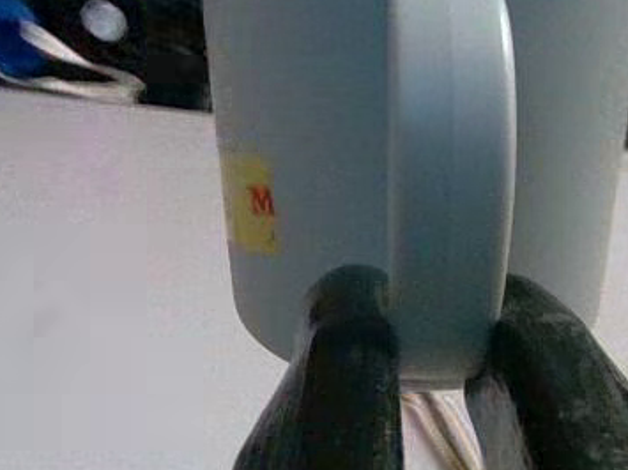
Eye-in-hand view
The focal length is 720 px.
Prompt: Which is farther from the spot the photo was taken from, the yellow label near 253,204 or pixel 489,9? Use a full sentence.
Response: Checking the yellow label near 253,204 against pixel 489,9, the farther from the camera turns out to be the yellow label near 253,204.

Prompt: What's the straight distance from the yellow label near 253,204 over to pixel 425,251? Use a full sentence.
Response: Going straight from the yellow label near 253,204 to pixel 425,251 covers 5.5cm.

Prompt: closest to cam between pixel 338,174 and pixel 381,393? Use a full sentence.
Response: Of the two, pixel 338,174 and pixel 381,393, the one nearest the camera is pixel 381,393.

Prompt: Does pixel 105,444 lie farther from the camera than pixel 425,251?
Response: Yes

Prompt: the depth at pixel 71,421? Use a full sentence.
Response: From the viewpoint of this photo, pixel 71,421 is 26.0cm away.

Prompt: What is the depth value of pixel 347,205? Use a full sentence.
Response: The z-distance from the camera to pixel 347,205 is 11.0cm.

